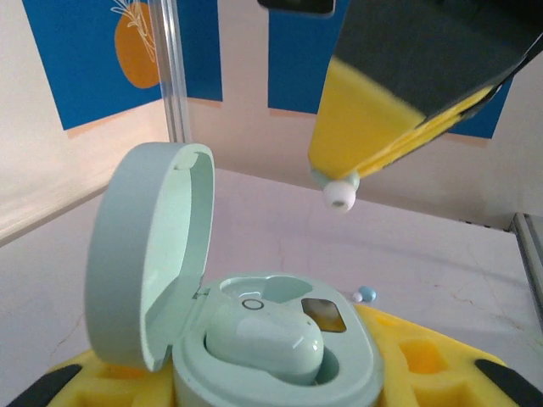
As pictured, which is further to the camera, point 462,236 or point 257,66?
point 257,66

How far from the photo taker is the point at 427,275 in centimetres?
45.0

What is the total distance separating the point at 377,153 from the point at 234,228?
1.468 feet

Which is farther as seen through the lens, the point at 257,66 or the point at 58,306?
the point at 257,66

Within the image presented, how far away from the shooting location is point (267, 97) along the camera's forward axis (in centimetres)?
69.6

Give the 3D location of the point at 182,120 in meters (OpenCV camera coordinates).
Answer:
(-0.214, -0.194, 0.796)

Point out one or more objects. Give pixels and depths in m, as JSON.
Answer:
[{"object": "well", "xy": [270, 287], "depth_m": 0.091}, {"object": "mint case", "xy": [255, 360], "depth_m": 0.054}, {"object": "lid", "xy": [140, 255], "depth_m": 0.044}]

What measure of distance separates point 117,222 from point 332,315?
5.1cm

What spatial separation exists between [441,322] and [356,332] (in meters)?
0.377

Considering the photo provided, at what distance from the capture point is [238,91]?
71.8cm

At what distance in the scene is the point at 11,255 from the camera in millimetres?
475

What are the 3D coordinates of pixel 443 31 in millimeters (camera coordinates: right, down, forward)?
(51, -50, 98)

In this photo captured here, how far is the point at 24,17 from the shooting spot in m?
0.477

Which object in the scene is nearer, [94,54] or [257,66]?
[94,54]

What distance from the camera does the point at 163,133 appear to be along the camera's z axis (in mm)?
793

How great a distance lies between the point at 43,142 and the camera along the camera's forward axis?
1.764 feet

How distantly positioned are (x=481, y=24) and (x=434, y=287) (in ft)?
1.308

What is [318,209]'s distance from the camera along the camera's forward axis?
0.596 meters
